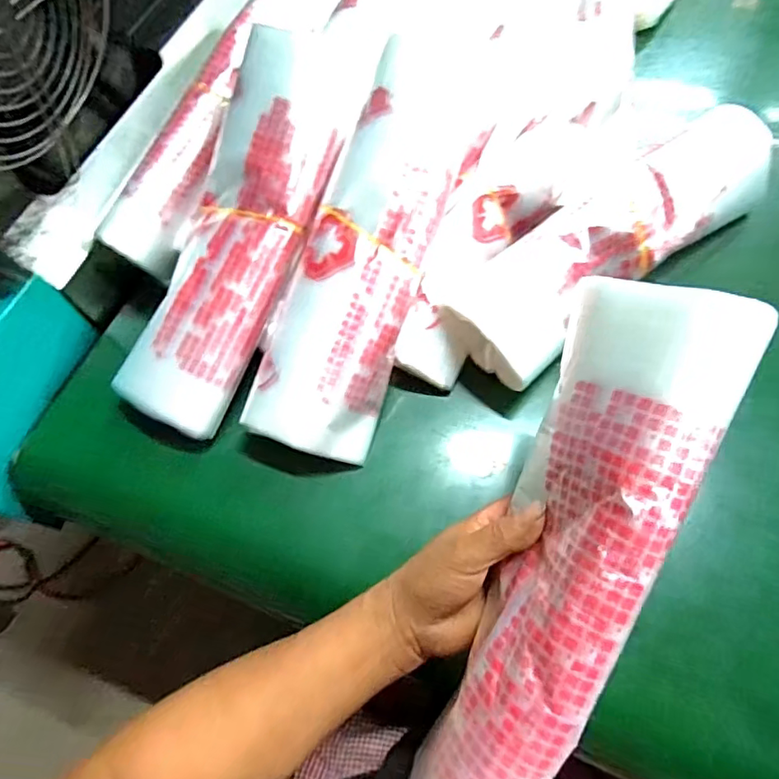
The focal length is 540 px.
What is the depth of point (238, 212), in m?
0.390
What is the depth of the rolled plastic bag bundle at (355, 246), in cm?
39.9
